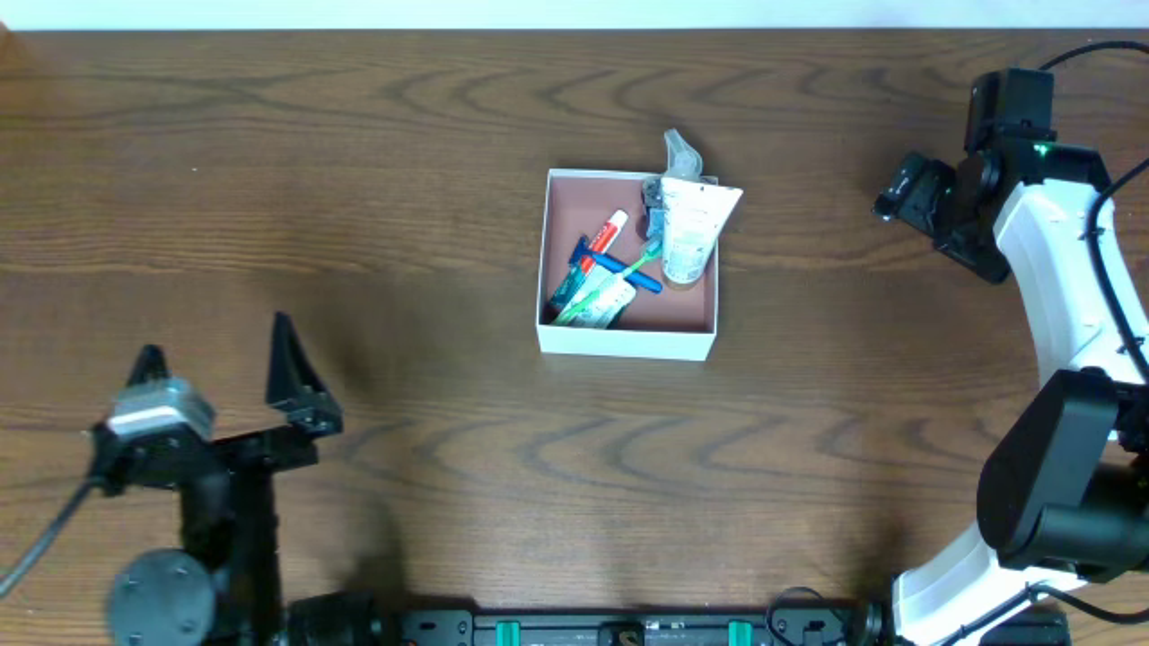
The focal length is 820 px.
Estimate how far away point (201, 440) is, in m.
0.508
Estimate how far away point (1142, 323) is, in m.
0.485
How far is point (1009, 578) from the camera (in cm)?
53.0
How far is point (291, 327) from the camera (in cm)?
56.0
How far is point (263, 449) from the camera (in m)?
0.506
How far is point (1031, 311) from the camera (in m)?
0.545
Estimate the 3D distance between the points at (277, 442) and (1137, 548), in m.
0.509
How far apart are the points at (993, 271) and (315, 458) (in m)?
0.634
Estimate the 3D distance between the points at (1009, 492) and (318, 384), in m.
0.444
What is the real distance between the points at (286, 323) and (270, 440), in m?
0.088
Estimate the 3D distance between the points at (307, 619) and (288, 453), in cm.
23.6
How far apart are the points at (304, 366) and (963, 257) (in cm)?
59.3
